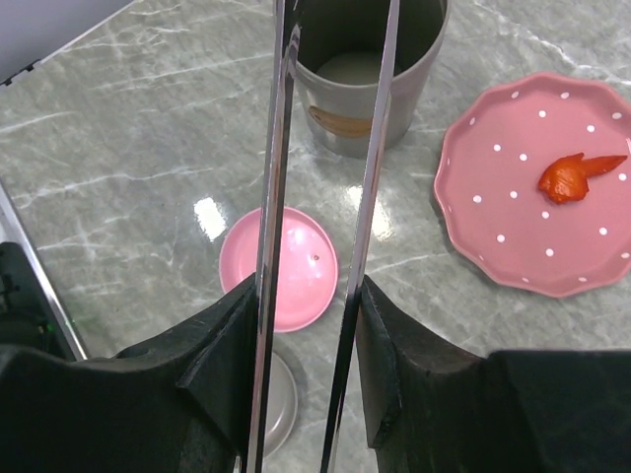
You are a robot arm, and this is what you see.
depth reading for pixel (366, 44): 36 centimetres.
depth reading for pixel (103, 133): 40 centimetres.
depth reading for pixel (175, 242): 39 centimetres.
